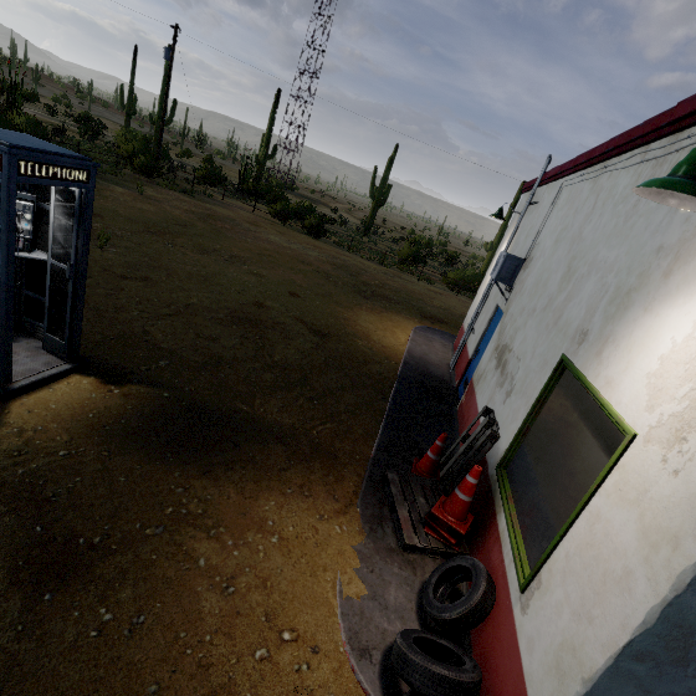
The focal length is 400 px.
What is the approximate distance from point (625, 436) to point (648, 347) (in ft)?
2.25

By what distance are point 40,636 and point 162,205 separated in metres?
18.9

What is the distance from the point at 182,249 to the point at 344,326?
600 centimetres

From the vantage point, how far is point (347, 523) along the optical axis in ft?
14.8

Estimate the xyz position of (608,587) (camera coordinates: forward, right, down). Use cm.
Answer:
(236, 152, 140)

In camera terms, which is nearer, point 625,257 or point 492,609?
point 492,609

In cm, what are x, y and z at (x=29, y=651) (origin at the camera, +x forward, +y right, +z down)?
(260, -211, 201)

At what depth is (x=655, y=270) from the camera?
10.6ft

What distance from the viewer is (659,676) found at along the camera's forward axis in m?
2.11

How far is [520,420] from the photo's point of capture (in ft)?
15.5

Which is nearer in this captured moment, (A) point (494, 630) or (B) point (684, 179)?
(B) point (684, 179)

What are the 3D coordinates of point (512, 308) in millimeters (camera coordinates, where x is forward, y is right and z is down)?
(7210, 2953, -707)

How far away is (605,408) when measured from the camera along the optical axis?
10.1ft

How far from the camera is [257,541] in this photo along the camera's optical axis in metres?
3.91

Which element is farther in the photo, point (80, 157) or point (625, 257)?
point (80, 157)

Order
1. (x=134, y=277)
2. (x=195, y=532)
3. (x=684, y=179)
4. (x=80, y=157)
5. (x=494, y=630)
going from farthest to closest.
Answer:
(x=134, y=277), (x=80, y=157), (x=195, y=532), (x=494, y=630), (x=684, y=179)

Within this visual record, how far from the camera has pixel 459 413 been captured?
26.3ft

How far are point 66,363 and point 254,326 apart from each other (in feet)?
13.4

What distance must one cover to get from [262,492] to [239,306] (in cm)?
617

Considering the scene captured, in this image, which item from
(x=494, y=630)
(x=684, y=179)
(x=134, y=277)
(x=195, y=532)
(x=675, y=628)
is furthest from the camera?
(x=134, y=277)

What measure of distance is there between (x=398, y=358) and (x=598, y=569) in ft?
25.8

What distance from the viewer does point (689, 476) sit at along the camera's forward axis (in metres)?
2.13

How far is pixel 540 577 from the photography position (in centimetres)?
306
